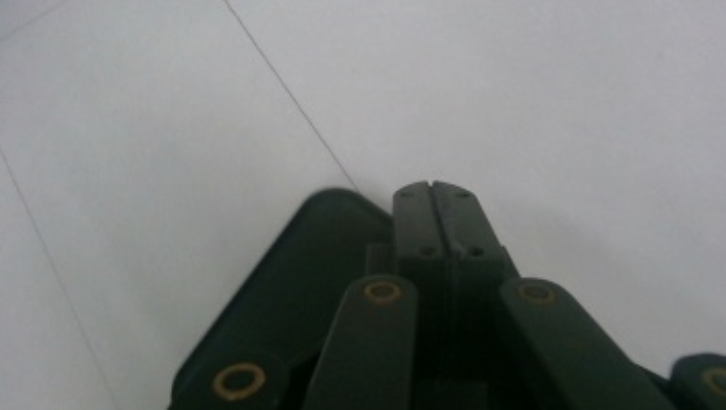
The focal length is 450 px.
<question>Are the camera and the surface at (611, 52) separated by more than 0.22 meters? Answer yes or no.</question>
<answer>No</answer>
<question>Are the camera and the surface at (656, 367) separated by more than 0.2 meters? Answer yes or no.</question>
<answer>No</answer>
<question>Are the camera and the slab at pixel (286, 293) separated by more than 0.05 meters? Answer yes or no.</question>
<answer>Yes</answer>
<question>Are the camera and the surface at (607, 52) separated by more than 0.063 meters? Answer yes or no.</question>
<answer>Yes</answer>
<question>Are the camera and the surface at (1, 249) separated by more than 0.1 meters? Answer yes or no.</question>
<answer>Yes</answer>
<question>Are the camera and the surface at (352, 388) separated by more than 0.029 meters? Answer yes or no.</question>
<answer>Yes</answer>
